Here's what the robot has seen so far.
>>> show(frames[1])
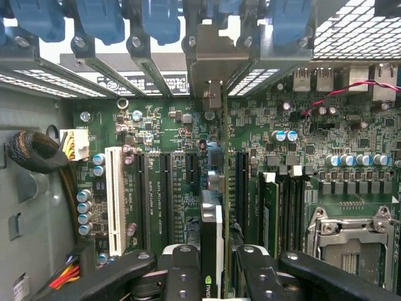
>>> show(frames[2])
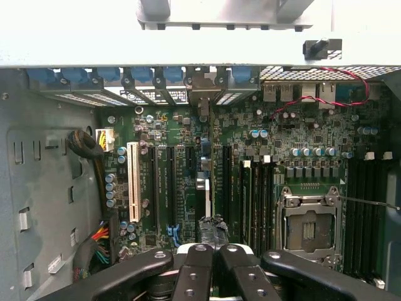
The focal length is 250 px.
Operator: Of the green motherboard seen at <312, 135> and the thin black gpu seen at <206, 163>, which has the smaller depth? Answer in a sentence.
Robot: Of the green motherboard seen at <312, 135> and the thin black gpu seen at <206, 163>, the camera is closer to the thin black gpu.
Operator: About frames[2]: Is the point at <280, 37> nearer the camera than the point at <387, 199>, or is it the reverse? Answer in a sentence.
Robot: Comparing the point at <280, 37> and the point at <387, 199>, the smaller distance from the camera belongs to the point at <280, 37>.
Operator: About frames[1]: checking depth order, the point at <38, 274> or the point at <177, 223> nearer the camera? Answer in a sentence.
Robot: Measured from the camera, the closer of the point at <38, 274> and the point at <177, 223> is the point at <38, 274>.
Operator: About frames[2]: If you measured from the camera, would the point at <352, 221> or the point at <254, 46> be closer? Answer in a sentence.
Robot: Comparing how far the point at <352, 221> and the point at <254, 46> are from the camera, the nearer is the point at <254, 46>.
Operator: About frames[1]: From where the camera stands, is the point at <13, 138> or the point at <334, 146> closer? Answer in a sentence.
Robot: Of the point at <334, 146> and the point at <13, 138>, the one nearer the lens is the point at <13, 138>.
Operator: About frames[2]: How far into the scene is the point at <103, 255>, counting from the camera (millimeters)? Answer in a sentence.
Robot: The point at <103, 255> has a depth from the camera of 247 mm.
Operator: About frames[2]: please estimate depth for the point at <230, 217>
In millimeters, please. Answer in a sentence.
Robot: Seen from the camera, the point at <230, 217> lies at a depth of 279 mm.
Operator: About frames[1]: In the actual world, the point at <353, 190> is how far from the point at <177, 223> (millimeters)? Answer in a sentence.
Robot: The point at <353, 190> and the point at <177, 223> are 148 mm apart.
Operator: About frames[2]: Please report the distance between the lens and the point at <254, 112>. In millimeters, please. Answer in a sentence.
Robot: The point at <254, 112> lies at roughly 271 mm from the camera.
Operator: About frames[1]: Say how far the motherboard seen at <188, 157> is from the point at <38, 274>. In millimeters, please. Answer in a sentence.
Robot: Measured in 3D, the distance from the motherboard seen at <188, 157> to the point at <38, 274> is 131 mm.
